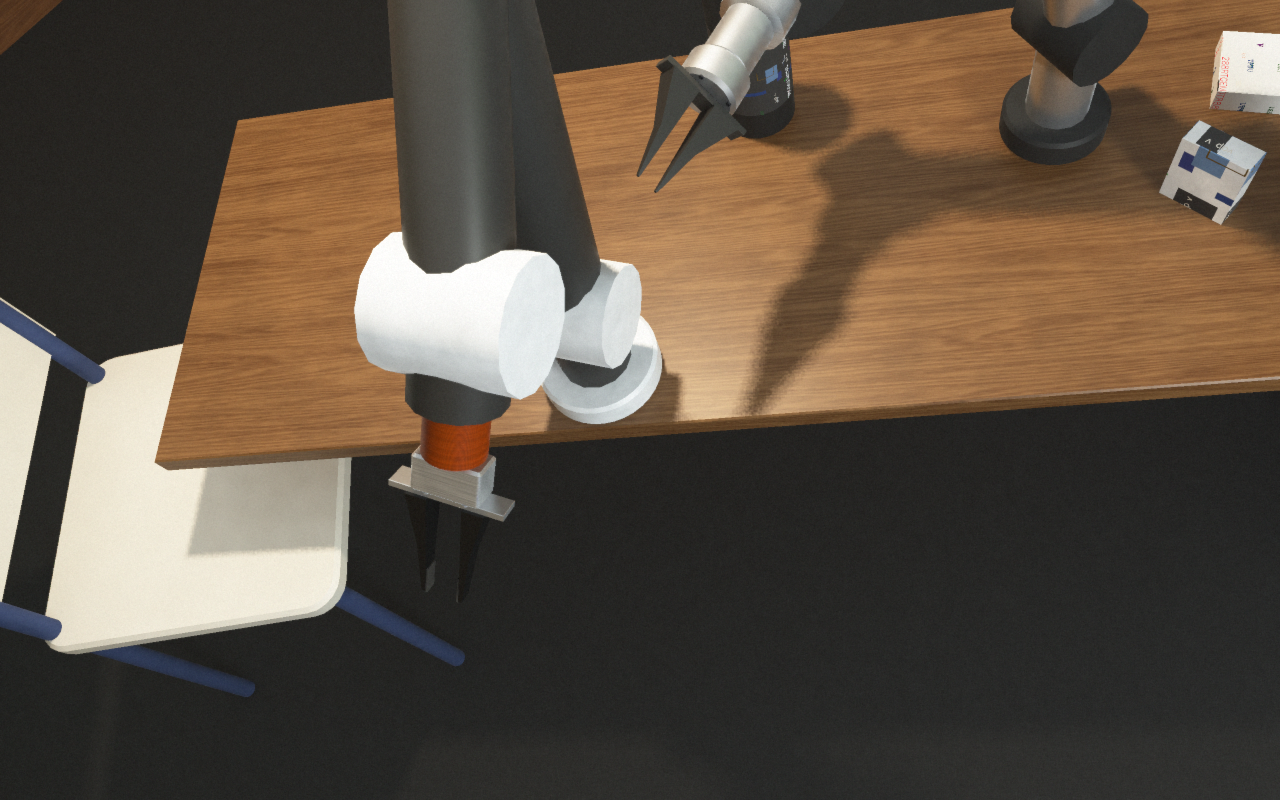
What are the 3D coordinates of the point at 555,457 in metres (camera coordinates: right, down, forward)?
(-0.152, 0.103, 1.757)

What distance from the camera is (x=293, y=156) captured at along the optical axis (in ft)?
4.361

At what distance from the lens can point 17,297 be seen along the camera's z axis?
2206mm

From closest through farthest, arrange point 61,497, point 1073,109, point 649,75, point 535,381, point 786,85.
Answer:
point 535,381, point 1073,109, point 786,85, point 649,75, point 61,497

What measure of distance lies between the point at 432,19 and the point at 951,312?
0.635 m

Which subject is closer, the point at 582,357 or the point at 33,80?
the point at 582,357

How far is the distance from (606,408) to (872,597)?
715 millimetres

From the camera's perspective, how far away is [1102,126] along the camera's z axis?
3.449ft

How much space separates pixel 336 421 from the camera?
1129mm

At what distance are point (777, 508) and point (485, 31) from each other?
1.135 m

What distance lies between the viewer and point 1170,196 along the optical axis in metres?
1.032

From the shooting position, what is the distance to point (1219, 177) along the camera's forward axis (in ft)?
3.168

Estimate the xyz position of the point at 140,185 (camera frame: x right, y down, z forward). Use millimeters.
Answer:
(-1164, -500, 2282)

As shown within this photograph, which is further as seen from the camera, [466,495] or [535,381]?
[466,495]

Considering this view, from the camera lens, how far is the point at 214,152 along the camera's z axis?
89.71 inches

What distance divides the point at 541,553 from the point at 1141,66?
1.134m

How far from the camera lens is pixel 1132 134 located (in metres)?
1.078
